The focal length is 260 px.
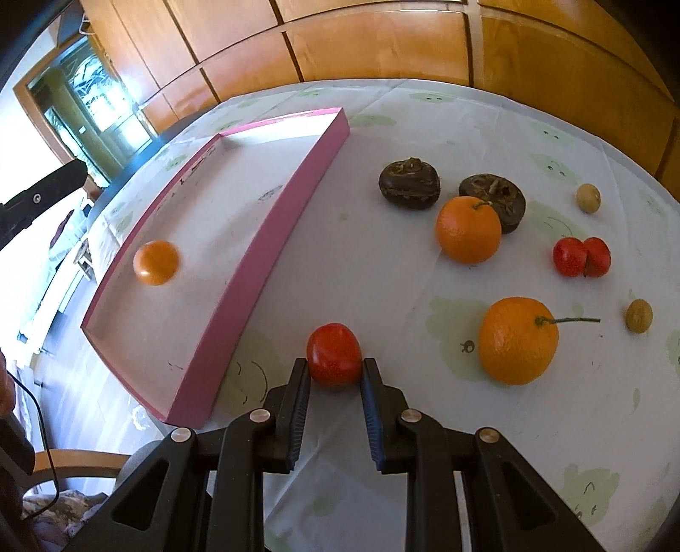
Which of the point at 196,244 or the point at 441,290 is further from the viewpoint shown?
the point at 196,244

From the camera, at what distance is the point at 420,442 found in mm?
65

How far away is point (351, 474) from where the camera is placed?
4.03 inches

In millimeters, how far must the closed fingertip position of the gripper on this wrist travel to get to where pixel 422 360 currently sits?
43

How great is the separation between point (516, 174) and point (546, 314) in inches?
6.18

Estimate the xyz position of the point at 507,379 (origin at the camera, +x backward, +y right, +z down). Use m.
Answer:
(-0.095, 0.077, 0.037)

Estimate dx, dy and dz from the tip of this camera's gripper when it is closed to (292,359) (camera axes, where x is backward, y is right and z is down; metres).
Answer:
(-0.008, -0.024, -0.002)

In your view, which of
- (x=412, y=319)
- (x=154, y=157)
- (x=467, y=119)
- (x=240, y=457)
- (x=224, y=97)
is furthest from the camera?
(x=224, y=97)

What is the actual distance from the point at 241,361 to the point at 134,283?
172mm

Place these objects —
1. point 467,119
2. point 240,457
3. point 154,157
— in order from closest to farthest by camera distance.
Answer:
point 240,457
point 467,119
point 154,157

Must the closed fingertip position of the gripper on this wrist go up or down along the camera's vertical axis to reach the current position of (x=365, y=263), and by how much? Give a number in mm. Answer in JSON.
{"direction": "up", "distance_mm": 56}

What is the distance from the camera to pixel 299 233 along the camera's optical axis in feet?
0.593

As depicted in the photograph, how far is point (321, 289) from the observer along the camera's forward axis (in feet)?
0.509

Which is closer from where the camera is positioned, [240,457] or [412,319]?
[240,457]

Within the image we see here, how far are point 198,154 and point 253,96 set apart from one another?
36.6 centimetres

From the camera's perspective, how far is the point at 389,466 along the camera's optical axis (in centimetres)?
6.5

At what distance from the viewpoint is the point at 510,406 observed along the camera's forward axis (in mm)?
100

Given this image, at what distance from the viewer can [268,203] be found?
0.675ft

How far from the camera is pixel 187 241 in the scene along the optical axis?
0.699 feet

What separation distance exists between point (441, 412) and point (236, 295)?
0.123m

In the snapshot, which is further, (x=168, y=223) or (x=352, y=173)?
(x=168, y=223)

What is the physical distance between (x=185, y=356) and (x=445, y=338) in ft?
0.528

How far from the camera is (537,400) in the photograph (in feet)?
0.317

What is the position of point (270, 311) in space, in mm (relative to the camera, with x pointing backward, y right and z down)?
(-155, -39, 9)

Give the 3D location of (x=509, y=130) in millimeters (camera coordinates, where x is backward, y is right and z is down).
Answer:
(-202, 198, -188)

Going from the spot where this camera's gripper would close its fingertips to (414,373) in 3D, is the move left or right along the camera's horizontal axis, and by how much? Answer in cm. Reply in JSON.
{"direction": "right", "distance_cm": 3.8}

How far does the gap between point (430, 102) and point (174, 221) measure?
0.347 metres
